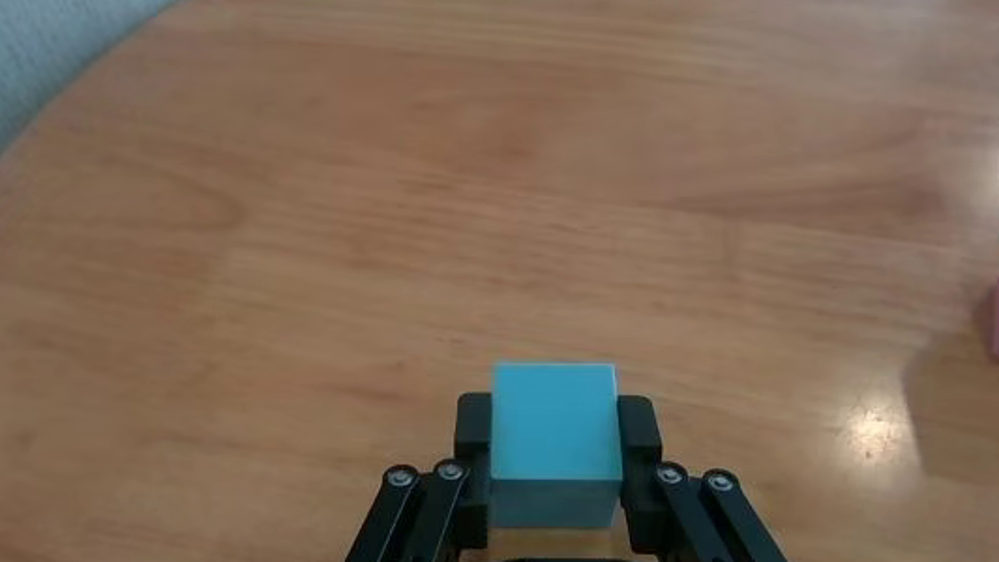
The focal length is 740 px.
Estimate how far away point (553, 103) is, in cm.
30.1
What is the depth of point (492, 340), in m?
0.224
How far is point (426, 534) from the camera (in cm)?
12.6
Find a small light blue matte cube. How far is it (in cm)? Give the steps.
Position in the image: (557, 441)
Endpoints: (555, 364), (555, 527)
Size in the image = 527 - 364 = 163 px
Real size ≈ 4.0 cm
Depth = focal length · real size / size in the image = 740 · 4.0 / 163 = 18.2 cm
